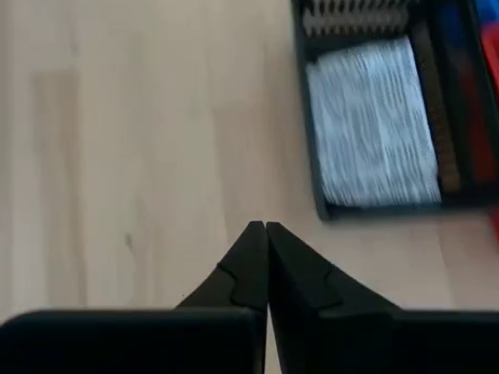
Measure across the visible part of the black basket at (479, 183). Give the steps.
Physical span ≈ 11.0 cm
Edge pixels: (304, 106), (490, 85)
Apparent span = √((490 - 304)² + (106 - 85)²) = 187 px
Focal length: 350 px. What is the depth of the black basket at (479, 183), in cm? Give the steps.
Distance from the camera = focal length × physical span / apparent span = 350 × 11.0 / 187 = 20.6 cm
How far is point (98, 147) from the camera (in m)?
0.240
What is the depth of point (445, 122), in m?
0.224
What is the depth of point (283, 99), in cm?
25.0
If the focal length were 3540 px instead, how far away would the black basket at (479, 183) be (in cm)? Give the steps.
Distance from the camera = focal length × physical span / apparent span = 3540 × 11.0 / 187 = 208.2 cm
